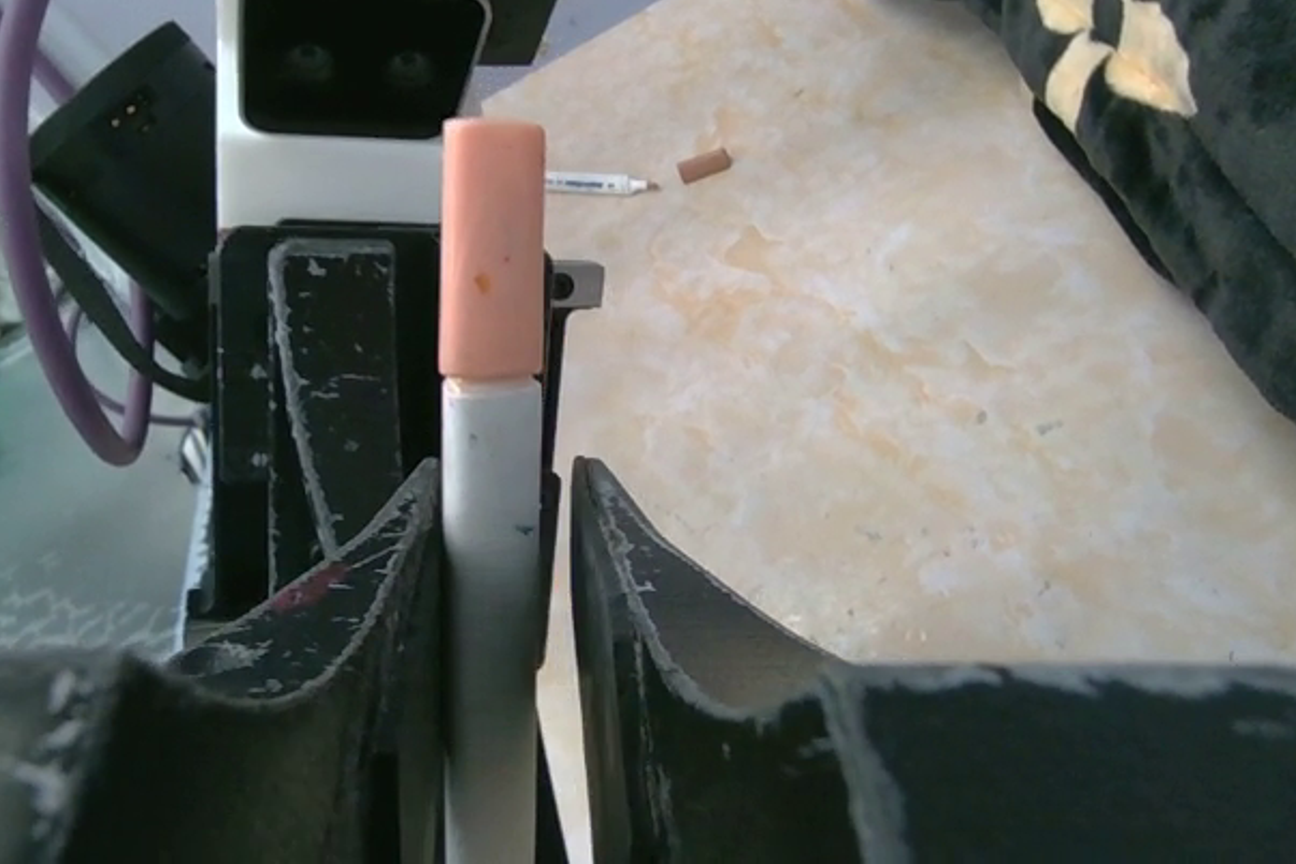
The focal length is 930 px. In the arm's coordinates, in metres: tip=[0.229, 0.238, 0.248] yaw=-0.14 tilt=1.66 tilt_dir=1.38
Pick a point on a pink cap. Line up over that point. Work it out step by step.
Pink cap: at (493, 149)
Going straight down, the gripper lands: below the image
Offset right in the image ≈ 0.024 m
Offset up in the image ≈ 0.004 m
Image right, in the arm's axes = (cos(yaw), sin(yaw)) = (cos(-0.14), sin(-0.14)) = (0.990, -0.140)
Image up, in the arm's axes = (-sin(yaw), cos(yaw)) = (0.140, 0.990)
Move = offset right × image right + offset up × image up = 0.024 × (0.990, -0.140) + 0.004 × (0.140, 0.990) = (0.024, 0.001) m
New position = tip + move = (0.229, 0.238) + (0.024, 0.001) = (0.253, 0.239) m
Distance to move = √(0.024² + 0.001²) = 0.024 m
Lined up before the move (within 0.02 m)? 0.024 ≥ 0.02, so no
